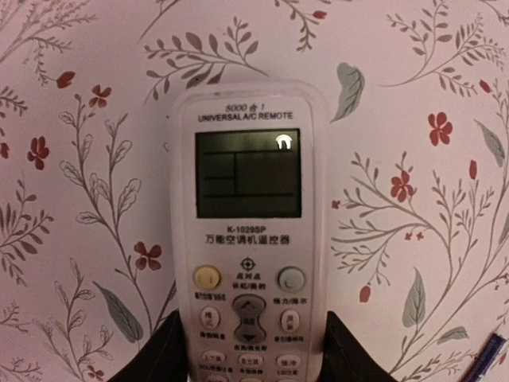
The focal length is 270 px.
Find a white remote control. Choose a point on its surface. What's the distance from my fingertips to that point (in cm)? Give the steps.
Where the fingertips would meet: at (253, 327), depth ≈ 9.3 cm
White remote control: at (248, 150), depth ≈ 7.6 cm
Ahead = object depth - fingertip depth = 7.6 - 9.3 = -1.7 cm
Right of the fingertips ≈ -0.1 cm
Down from the fingertips ≈ -6.3 cm
Straight-line distance = √(ahead² + right² + down²) = √((-1.7)² + (-0.1)² + (-6.3)²) = 6.5 cm
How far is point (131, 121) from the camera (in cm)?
10.7
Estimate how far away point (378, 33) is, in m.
0.10
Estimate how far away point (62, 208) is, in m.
0.11
